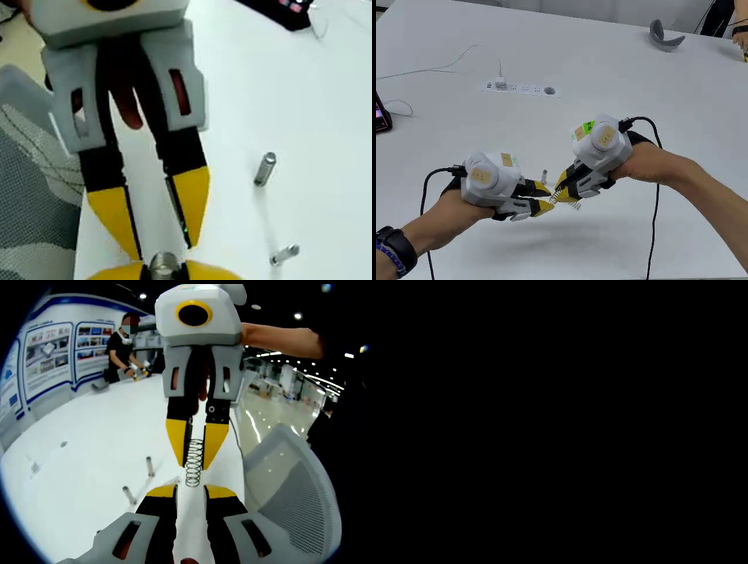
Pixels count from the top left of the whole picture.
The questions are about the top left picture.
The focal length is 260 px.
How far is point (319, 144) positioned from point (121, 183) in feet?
0.97

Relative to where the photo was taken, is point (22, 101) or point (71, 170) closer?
point (22, 101)

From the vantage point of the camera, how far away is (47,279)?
27.4cm

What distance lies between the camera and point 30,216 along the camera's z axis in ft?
0.89

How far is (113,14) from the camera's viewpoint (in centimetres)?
10.0

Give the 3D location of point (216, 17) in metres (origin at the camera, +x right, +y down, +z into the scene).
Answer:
(0.072, -0.269, 0.524)

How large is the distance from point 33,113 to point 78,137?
22.1cm

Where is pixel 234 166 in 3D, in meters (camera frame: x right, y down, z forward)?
(0.061, 0.033, 0.317)

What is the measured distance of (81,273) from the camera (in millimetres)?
247

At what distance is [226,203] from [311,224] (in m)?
0.11

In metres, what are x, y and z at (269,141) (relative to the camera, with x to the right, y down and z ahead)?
(0.112, 0.002, 0.334)

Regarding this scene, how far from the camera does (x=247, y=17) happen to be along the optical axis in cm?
52.1

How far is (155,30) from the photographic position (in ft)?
0.43

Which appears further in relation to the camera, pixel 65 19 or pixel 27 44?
pixel 27 44

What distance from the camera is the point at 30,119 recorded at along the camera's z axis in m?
0.29

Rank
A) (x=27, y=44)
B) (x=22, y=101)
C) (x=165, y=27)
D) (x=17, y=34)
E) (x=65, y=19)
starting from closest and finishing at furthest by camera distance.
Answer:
(x=65, y=19)
(x=165, y=27)
(x=22, y=101)
(x=27, y=44)
(x=17, y=34)

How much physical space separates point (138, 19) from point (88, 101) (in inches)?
1.93

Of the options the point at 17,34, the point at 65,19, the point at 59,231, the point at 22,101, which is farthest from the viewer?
the point at 17,34

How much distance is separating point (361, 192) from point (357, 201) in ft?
0.06

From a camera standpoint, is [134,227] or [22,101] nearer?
[134,227]

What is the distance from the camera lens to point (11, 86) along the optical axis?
0.837ft

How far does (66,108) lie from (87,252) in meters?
0.21

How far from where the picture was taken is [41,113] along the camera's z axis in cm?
29.9
